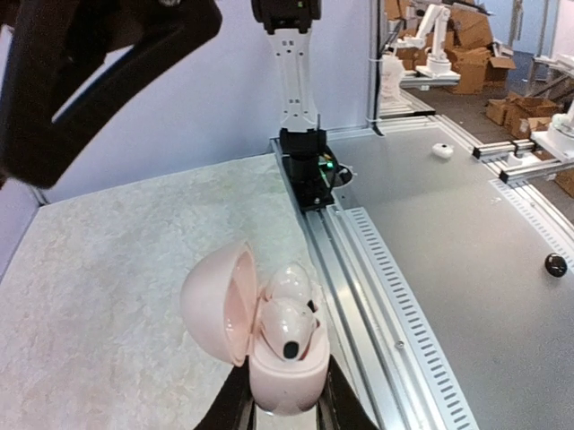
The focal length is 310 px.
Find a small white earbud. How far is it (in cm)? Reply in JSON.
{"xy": [288, 322], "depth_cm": 7.0}
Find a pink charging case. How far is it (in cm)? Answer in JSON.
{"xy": [220, 291], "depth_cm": 7.0}
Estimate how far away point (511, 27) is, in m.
3.188
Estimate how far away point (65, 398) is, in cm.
31.0
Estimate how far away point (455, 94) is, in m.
3.232
